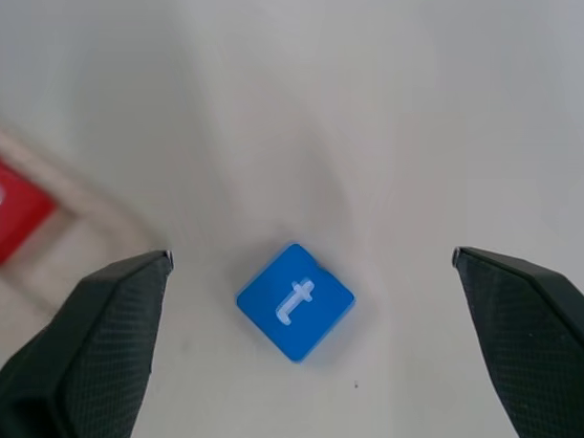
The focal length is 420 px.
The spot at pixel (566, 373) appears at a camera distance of 6.3 cm.
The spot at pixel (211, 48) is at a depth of 21.7 cm.
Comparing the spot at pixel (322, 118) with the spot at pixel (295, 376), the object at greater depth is the spot at pixel (322, 118).
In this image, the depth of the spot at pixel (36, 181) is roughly 18.2 cm.
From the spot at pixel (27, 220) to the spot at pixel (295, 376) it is 12.9 cm.
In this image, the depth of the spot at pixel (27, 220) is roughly 17.4 cm.
